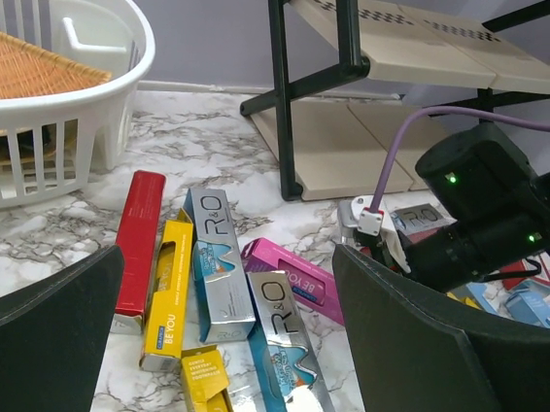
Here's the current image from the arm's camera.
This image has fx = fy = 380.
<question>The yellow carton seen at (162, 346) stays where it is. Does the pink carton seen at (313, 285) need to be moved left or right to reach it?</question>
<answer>left</answer>
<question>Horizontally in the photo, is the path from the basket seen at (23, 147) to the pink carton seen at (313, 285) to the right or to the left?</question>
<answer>right</answer>
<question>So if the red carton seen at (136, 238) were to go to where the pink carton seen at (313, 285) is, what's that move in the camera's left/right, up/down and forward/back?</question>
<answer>right by 0.194 meters; down by 0.058 meters; forward by 0.040 meters</answer>
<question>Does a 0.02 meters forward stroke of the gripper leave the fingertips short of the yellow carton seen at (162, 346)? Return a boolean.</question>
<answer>true</answer>
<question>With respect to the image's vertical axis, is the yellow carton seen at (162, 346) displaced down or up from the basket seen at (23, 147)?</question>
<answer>down</answer>
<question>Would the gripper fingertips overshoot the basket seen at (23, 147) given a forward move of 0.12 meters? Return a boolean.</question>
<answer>false</answer>
